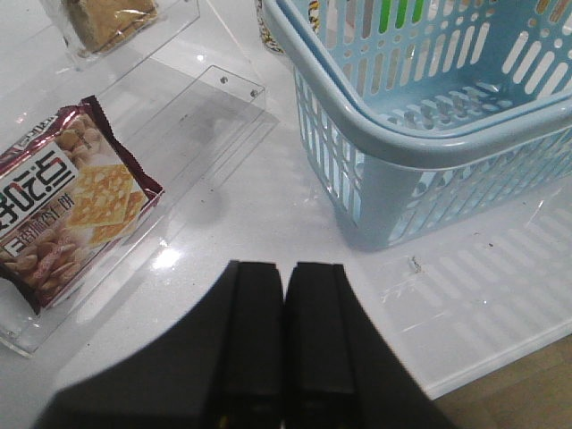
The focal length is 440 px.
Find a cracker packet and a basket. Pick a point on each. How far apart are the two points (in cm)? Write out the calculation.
Cracker packet: at (76, 192), depth ≈ 35.6 cm
Basket: at (435, 103), depth ≈ 51.7 cm
Difference across the image ≈ 36.0 cm
Depth difference = 51.7 − 35.6 = 16.1 cm
Total distance = √(difference across the image² + depth difference²) = √(36.0² + 16.1²) = 39.4 cm
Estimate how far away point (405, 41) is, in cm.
45.6
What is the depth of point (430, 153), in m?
0.247
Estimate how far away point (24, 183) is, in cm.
32.3
